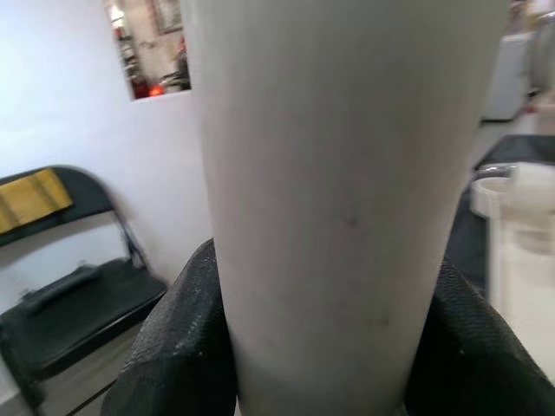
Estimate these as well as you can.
When the spot at pixel [261, 384] and the spot at pixel [55, 328] are compared by camera distance, the farther is the spot at pixel [55, 328].
From where the picture was taken, the spot at pixel [116, 332] is about 852 millimeters away.
In camera coordinates, the spot at pixel [342, 125] has a depth of 48 millimeters.
Measured from the camera, the spot at pixel [45, 198] sits behind the spot at pixel [192, 310] by 907 millimeters.
From where the picture was taken, the spot at pixel [328, 363] is about 55 millimeters away.
The distance from the spot at pixel [192, 310] to the spot at pixel [45, 198] is 1106 millimeters.
